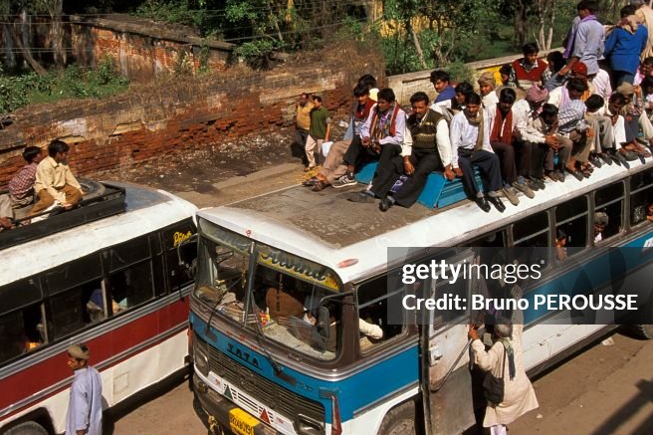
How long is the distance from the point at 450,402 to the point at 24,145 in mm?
7678

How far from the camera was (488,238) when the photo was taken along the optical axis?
7362mm

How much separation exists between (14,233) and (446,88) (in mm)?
5045

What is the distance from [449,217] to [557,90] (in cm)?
267

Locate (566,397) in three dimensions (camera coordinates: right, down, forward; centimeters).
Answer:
(245, 183, 863)

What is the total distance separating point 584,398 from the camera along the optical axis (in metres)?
8.61

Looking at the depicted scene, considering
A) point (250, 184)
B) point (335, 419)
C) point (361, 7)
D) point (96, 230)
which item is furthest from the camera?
point (361, 7)

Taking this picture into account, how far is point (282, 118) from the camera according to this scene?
15.7 m

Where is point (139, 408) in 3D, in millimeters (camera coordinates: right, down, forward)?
(-1917, 1958, 8468)

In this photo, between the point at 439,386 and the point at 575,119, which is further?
the point at 575,119

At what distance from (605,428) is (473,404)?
1462mm

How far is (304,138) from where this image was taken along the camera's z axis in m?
14.2

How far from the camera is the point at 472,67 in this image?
2004 centimetres

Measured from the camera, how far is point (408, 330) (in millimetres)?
6839

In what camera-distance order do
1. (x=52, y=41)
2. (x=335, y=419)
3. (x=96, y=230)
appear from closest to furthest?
(x=335, y=419) < (x=96, y=230) < (x=52, y=41)

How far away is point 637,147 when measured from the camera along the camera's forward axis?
8841 mm

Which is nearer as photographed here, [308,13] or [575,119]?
[575,119]

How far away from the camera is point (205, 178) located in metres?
13.9

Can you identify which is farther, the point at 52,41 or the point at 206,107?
the point at 52,41

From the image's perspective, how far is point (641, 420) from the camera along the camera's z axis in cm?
825

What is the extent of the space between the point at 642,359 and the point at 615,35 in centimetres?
424

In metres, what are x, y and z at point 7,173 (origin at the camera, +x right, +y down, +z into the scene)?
(-4.66, -0.64, 11.80)

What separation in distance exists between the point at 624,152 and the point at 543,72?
2.04m
